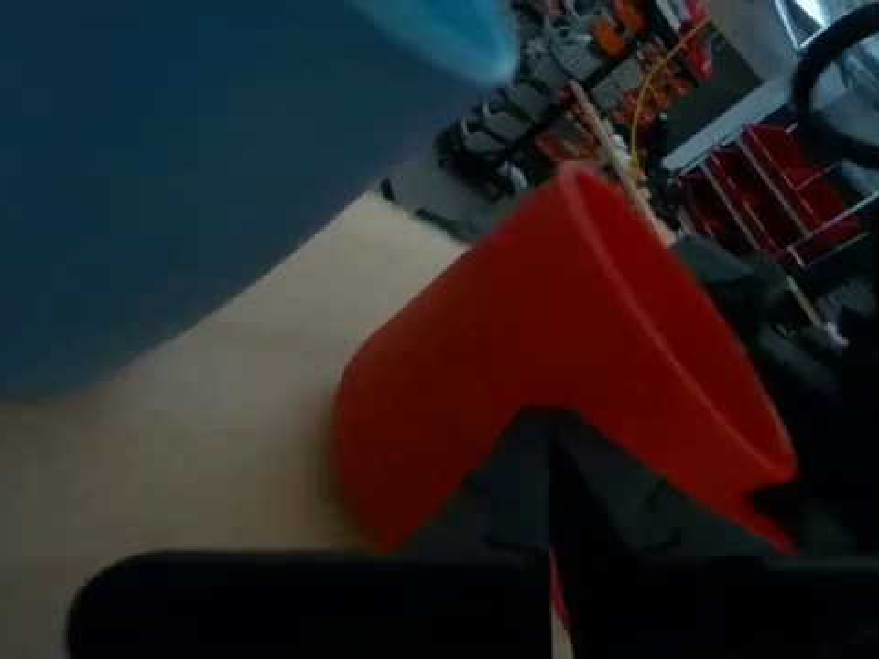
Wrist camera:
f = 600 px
Give the horizontal offset in the image from the fingertips to the red cup at column 566, row 321. (Unit: cm) Return JSON. Use signs: + is right.
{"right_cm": 0.4}
how much sideways and how much vertical for the gripper to target the light blue cup at column 147, row 138
(Unit: cm) Return JSON. Positive means right and down.
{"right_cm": -5.4, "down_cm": -5.3}
In the wrist image, what vertical offset does the red cup at column 566, row 321 have from the end effector's pointing axis in cm? Return JSON. Positive means down.
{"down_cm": -1.9}
Estimate the distance from the camera to the red cup at column 566, row 321. (Unit: cm) Return JSON.
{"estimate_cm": 11.5}
